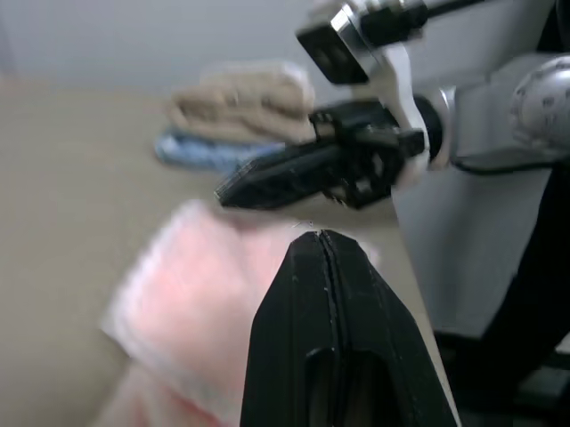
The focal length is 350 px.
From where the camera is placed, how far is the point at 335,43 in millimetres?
184

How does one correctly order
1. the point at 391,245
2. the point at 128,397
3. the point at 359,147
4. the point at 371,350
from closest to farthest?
1. the point at 371,350
2. the point at 128,397
3. the point at 359,147
4. the point at 391,245

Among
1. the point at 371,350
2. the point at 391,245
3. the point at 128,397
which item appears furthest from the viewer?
the point at 391,245

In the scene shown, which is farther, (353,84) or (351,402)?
(353,84)

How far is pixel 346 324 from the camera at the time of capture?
6.2 cm

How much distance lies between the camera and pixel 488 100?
0.224 meters

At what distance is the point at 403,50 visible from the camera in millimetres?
191

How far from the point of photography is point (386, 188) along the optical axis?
0.202 m

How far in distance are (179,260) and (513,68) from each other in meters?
0.243

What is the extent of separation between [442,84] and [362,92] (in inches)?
2.40

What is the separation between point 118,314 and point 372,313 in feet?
0.537

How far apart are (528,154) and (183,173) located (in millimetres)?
290

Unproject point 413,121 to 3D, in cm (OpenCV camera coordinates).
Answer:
(7.3, -5.4, 20.0)

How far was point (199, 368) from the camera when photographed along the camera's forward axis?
0.528 feet

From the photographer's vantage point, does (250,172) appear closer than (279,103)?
Yes

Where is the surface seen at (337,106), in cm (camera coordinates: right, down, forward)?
(3.0, -6.2, 20.1)

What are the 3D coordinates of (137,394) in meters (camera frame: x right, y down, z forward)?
(-0.063, 0.077, 0.148)

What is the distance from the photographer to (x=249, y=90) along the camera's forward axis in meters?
0.342

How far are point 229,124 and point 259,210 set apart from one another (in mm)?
206

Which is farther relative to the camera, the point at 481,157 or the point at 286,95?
the point at 286,95

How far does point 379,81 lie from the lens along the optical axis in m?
0.198

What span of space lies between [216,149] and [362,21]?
21.4 centimetres

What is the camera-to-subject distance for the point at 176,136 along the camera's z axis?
1.196 ft
